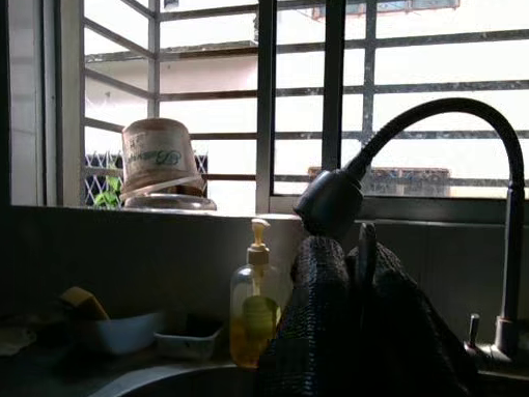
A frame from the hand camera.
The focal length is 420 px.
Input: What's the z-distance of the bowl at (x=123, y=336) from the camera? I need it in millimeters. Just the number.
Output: 537
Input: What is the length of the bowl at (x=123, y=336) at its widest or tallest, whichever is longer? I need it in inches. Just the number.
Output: 3.8
